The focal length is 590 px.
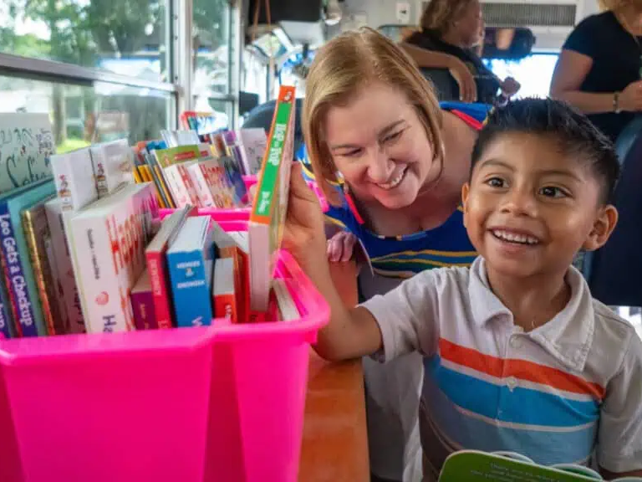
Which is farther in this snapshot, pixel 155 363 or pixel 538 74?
pixel 538 74

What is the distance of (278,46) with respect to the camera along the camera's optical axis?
5137 mm

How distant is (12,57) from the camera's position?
126 cm

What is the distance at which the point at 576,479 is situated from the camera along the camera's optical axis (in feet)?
1.81

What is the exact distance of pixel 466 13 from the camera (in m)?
2.33

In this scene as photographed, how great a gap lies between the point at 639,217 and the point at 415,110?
1262mm

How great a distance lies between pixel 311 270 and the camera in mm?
790

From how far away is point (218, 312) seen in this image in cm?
52

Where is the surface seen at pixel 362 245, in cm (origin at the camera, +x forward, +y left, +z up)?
(115, -8, -1)

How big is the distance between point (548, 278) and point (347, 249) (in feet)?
1.34

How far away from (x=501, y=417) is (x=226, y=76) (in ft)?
11.8

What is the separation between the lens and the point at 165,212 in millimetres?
857

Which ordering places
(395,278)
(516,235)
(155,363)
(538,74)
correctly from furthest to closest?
(538,74) → (395,278) → (516,235) → (155,363)

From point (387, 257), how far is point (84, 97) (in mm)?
1146

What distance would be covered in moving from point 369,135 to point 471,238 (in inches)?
12.0

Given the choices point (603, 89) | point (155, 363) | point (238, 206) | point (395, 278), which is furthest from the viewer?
point (603, 89)

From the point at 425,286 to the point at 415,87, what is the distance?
1.42 feet

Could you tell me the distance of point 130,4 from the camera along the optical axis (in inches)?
90.5

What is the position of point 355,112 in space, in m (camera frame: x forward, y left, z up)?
(1.04, -0.06, 0.23)

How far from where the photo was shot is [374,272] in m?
1.23

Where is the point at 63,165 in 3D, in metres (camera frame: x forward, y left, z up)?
(0.51, 0.22, 0.06)

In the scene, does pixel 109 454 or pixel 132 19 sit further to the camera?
pixel 132 19

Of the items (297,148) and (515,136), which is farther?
(297,148)
